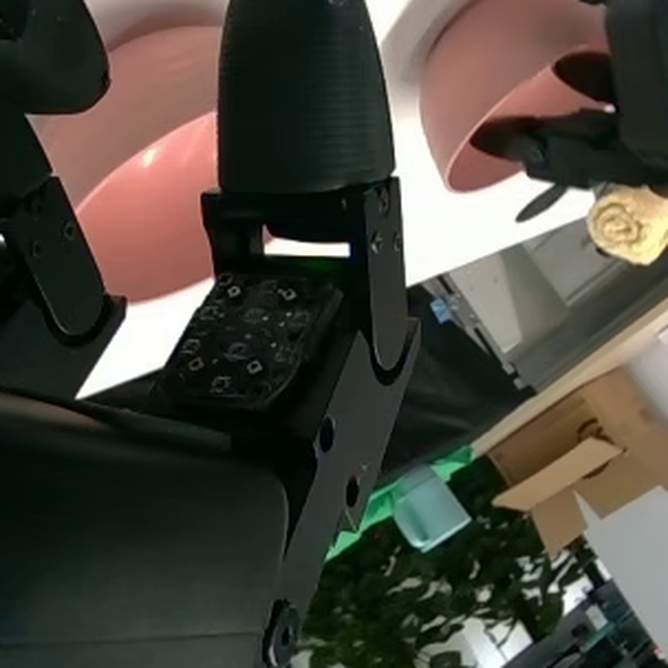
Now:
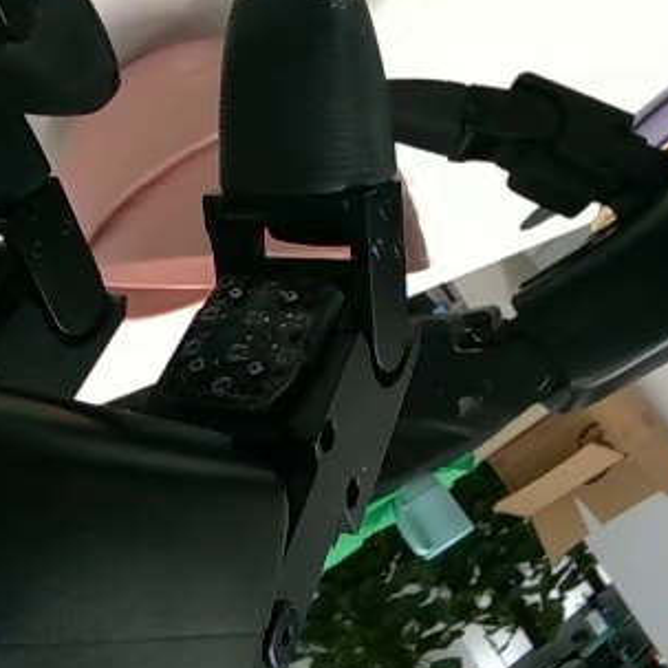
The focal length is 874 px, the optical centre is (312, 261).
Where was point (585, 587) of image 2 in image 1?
[584, 582]
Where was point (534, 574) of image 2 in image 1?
[533, 568]
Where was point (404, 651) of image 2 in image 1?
[403, 645]
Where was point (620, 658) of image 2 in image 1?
[619, 652]
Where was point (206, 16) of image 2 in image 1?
[195, 1]
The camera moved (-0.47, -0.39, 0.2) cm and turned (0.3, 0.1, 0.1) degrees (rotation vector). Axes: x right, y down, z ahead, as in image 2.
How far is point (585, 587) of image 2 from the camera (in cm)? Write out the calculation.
Same point in image 1: (584, 582)
Lens distortion: small
With the camera's turn undone = (584, 582) rotated by (-0.3, -0.1, -0.1) degrees = (583, 587)
Shift in x = 583 - 585 = -2 px, too small to triangulate
Estimated depth ~ 427.8 cm
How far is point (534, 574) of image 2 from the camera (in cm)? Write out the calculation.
Same point in image 1: (533, 568)
Lens distortion: small
With the camera's turn undone = (533, 568) rotated by (-0.3, -0.1, -0.1) degrees = (532, 573)
Shift in x = 532 - 534 = -2 px, too small to triangulate
Estimated depth ~ 404.1 cm
